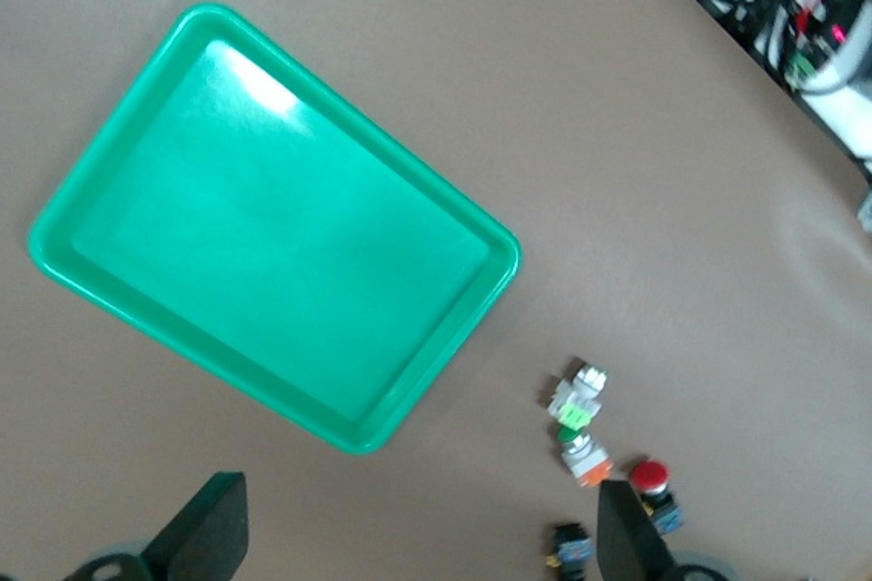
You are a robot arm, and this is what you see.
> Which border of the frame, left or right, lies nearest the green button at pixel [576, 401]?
right
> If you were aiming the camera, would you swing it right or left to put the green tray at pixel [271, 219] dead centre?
left
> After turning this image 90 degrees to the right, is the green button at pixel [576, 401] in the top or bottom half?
bottom
